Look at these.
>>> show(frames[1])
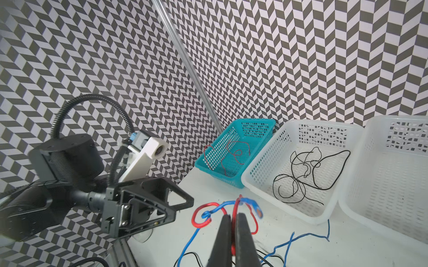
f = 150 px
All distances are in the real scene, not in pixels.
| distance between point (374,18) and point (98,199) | 63.7 centimeters. |
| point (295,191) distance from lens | 50.3 centimeters. |
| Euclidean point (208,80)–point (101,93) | 47.9 centimeters. |
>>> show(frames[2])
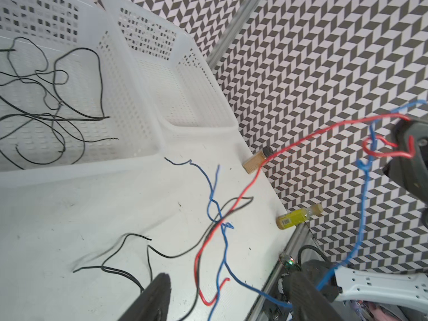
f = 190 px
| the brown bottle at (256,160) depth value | 62.0 centimeters. |
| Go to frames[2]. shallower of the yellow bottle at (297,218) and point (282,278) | Point (282,278). |
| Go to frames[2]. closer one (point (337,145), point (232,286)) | Point (232,286). |
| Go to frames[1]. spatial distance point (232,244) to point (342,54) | 52.2 centimeters. |
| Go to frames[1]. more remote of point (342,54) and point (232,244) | Point (342,54). |
